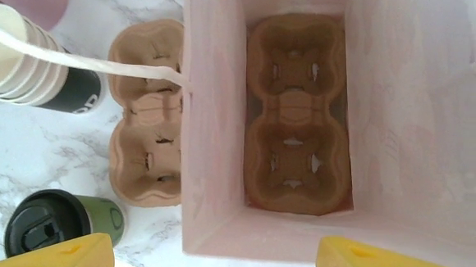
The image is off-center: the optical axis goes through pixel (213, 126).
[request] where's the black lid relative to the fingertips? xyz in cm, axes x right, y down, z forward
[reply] (-14.9, 4.7, 20.0)
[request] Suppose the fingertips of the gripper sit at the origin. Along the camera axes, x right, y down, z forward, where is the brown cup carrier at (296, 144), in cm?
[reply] (9.5, -1.5, 27.7)
